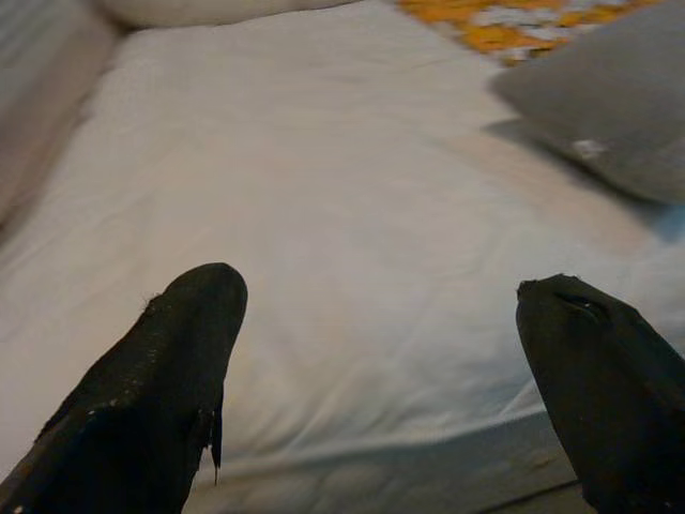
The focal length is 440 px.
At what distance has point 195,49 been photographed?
0.94 metres

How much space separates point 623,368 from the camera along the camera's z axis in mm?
67

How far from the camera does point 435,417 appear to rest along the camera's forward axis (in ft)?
1.14

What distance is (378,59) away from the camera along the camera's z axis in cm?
84.4

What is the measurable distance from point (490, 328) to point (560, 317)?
300 millimetres

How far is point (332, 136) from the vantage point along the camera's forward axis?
0.62m

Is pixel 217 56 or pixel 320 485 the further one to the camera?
pixel 217 56

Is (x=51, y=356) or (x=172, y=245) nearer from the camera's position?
(x=51, y=356)

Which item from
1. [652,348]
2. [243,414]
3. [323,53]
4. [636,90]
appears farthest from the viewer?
[323,53]

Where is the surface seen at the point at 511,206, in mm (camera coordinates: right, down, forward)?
(178, -57, 469)

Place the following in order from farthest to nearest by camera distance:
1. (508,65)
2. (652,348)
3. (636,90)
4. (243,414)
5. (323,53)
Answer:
1. (323,53)
2. (508,65)
3. (636,90)
4. (243,414)
5. (652,348)

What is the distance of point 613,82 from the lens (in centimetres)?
43.2

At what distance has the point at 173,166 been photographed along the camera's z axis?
57.6cm

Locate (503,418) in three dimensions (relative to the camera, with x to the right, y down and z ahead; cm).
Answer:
(13.2, 13.3, 36.3)

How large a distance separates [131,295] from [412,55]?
2.311ft

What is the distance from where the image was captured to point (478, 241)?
0.43 metres

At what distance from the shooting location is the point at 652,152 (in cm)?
40.3

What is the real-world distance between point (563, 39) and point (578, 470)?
0.94m

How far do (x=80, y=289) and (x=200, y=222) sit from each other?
0.13 meters

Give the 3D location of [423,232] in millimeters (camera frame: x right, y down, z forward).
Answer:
(79, -26, 445)

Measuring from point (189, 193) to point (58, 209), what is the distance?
15.0 centimetres

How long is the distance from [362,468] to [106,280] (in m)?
0.29

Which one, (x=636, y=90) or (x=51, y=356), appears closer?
(x=51, y=356)
